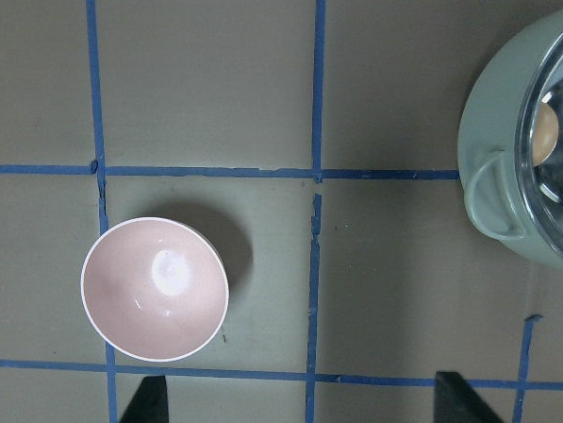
**Question:** teleop check: sideways distance from claw to the pot near (513, 195)? [centimetres] Round it.
**Answer:** right: 18 centimeters

**Question:** Looking at the image, how far left or right of the fingertips is the pink bowl near (155, 292)? [centimetres] Round it.
**Answer:** left: 14 centimeters

**Question:** Robot, how far up or down in your own frame do you need to shift to line up with the pot near (513, 195)? [centimetres] Round it.
**Answer:** up: 6 centimeters

**Question:** remaining end effector advance to the pink bowl near (155, 292)? [centimetres] Round it.
**Answer:** approx. 33 centimeters

**Question:** What's the approach-axis offset to the pot near (513, 195) from the fingertips? [centimetres] Round it.
**Answer:** approx. 19 centimeters

